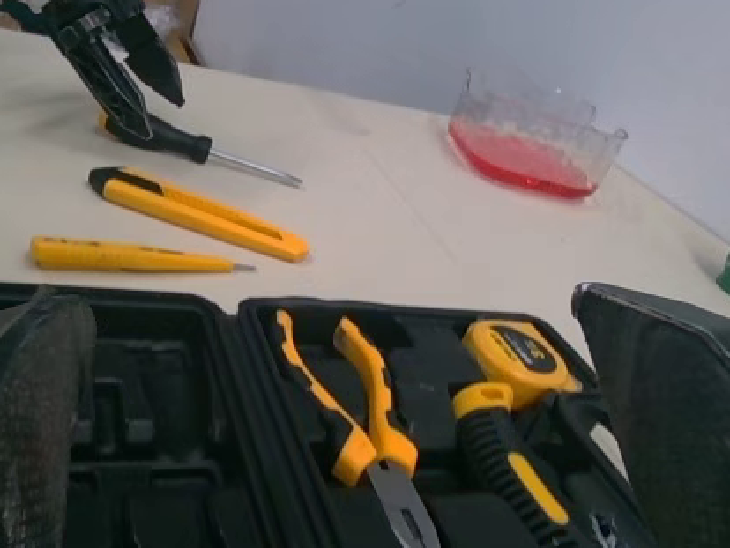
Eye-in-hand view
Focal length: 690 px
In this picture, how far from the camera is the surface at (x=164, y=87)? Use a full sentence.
The surface at (x=164, y=87) sits 51.6 cm from the camera.

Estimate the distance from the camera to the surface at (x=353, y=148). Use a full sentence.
The range from the camera to the surface at (x=353, y=148) is 64.9 cm.

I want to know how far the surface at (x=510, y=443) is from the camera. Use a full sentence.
The distance between the lens and the surface at (x=510, y=443) is 30.1 cm.

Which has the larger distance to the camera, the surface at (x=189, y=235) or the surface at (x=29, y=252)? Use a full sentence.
Of the surface at (x=189, y=235) and the surface at (x=29, y=252), the one sitting further away is the surface at (x=189, y=235).

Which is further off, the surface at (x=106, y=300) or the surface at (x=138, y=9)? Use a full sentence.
Between the surface at (x=106, y=300) and the surface at (x=138, y=9), the more distant from the lens is the surface at (x=138, y=9).

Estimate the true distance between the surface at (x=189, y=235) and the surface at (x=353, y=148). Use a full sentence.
A string stretched from the surface at (x=189, y=235) to the surface at (x=353, y=148) would measure 26.4 cm.

